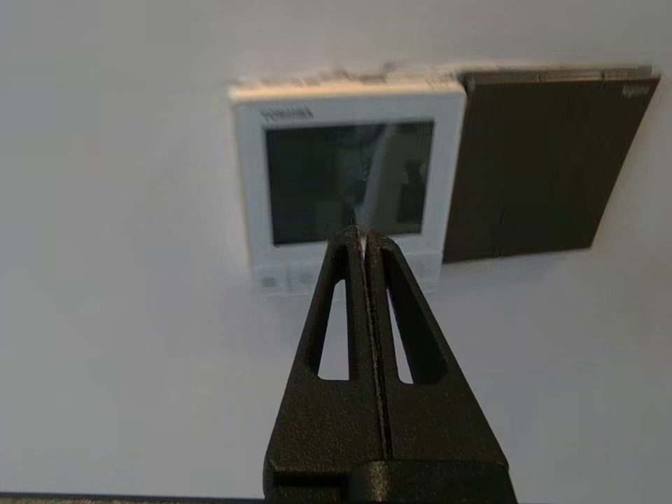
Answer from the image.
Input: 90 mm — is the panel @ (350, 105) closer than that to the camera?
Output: No.
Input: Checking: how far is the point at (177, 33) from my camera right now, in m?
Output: 0.151 m.
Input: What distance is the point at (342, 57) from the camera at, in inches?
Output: 6.2 in.
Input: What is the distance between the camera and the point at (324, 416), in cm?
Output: 7.2 cm.
